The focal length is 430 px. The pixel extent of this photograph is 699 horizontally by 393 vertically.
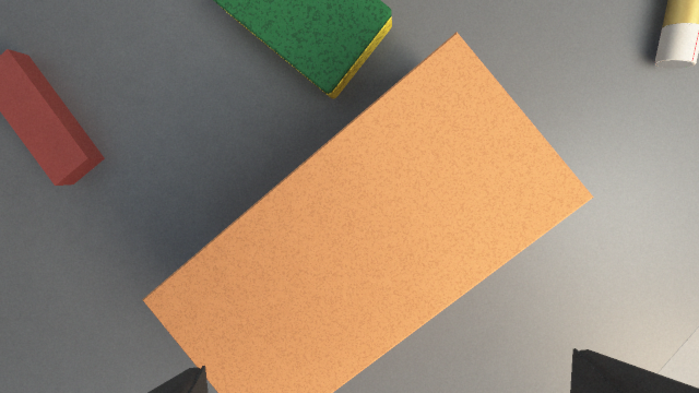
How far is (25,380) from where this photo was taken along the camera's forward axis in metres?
0.30

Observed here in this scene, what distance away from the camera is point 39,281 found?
11.68 inches

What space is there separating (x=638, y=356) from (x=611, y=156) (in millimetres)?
121

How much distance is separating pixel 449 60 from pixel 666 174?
165mm

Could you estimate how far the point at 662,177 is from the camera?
0.816 feet

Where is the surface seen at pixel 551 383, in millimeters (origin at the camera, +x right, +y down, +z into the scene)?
(124, 115, 265)

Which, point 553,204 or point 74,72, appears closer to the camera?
point 553,204

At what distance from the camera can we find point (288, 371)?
193mm

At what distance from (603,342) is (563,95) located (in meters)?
0.15

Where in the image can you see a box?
(370,234)

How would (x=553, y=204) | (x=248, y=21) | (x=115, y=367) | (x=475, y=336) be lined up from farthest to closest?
(x=115, y=367) > (x=475, y=336) > (x=248, y=21) > (x=553, y=204)

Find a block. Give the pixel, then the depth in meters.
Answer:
(44, 121), 0.270 meters

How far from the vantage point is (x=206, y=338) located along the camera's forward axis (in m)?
0.20

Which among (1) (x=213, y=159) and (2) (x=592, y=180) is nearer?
(2) (x=592, y=180)

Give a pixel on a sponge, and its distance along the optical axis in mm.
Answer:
(317, 34), 237 mm

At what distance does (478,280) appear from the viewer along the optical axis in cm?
18.1

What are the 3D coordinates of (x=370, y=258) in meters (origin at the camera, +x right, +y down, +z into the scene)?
(0.009, 0.027, 0.185)

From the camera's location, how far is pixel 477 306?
266 millimetres

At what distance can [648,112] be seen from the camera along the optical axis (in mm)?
247

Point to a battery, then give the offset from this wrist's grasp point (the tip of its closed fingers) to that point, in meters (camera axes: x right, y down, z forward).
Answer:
(679, 35), offset (0.164, -0.130, 0.126)

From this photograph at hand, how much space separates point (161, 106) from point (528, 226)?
0.23 meters
